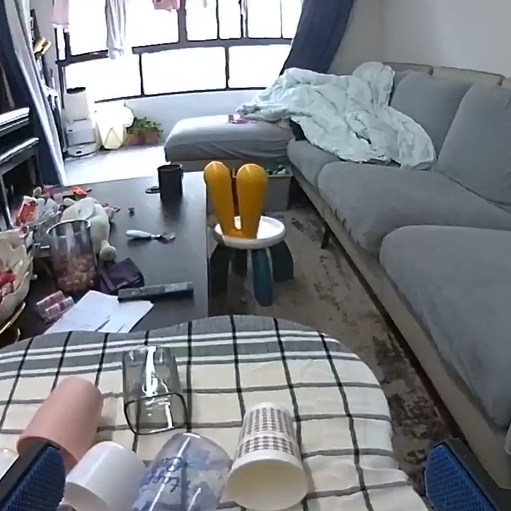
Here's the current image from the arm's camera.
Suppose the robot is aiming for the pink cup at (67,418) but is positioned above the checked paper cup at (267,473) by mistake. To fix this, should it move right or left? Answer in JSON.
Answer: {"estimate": "left"}
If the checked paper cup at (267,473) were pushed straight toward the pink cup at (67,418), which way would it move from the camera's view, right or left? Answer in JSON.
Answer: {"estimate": "left"}
